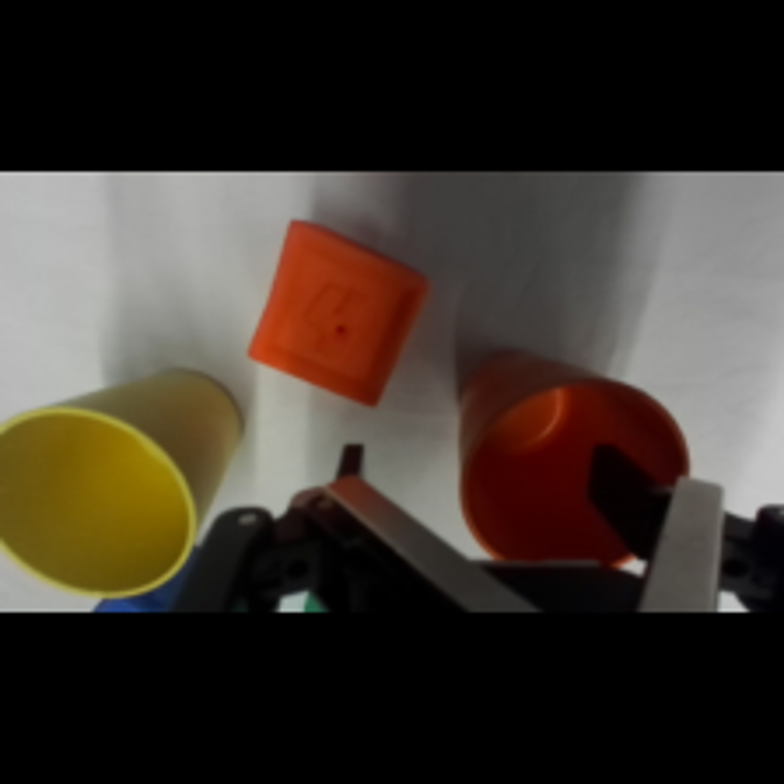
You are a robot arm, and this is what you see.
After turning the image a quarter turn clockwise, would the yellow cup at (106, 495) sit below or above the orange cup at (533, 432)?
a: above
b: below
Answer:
a
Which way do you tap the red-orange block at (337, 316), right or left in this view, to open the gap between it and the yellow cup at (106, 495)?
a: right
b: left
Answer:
a
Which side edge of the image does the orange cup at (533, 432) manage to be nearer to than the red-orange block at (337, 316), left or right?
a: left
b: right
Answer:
b
